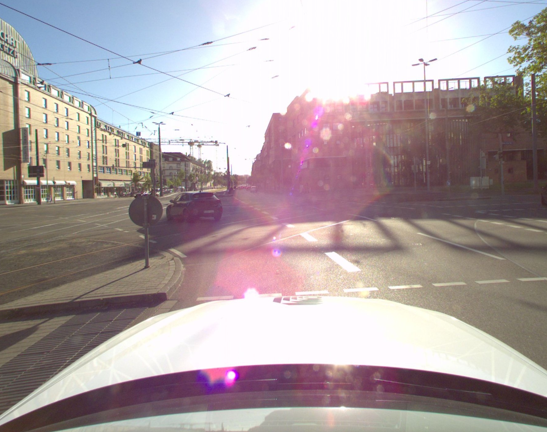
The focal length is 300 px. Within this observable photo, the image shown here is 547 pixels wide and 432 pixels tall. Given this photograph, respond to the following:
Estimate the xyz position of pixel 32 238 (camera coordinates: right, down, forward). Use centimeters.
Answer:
(-887, 74, 1189)

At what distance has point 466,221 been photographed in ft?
34.0

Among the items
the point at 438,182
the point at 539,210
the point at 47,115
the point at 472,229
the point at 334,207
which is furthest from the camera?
the point at 47,115

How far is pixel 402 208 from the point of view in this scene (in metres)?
15.3

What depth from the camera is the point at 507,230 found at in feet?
28.1

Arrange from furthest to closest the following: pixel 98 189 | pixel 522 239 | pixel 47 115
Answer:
pixel 98 189 > pixel 47 115 > pixel 522 239

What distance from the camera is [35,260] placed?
8.03 m

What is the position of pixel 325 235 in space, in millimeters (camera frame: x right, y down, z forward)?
(1572, 550, 8738)

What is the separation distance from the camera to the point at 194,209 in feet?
44.5

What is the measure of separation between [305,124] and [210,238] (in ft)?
174

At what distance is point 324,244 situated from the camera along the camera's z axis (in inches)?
300

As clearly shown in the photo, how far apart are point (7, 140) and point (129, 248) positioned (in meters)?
55.2

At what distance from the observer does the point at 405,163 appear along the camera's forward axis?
168 feet

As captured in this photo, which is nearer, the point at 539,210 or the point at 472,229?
the point at 472,229

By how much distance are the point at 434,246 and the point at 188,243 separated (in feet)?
21.6

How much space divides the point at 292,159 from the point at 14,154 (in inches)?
2016

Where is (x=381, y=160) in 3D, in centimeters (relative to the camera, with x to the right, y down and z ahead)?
(2257, -1122, 5917)

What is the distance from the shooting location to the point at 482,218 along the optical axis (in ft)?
35.7

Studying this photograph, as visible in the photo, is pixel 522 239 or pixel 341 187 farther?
pixel 341 187

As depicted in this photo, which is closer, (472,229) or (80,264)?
(80,264)

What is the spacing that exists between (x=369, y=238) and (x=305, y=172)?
179ft

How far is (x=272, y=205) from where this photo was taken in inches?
916

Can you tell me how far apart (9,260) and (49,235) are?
4812 mm
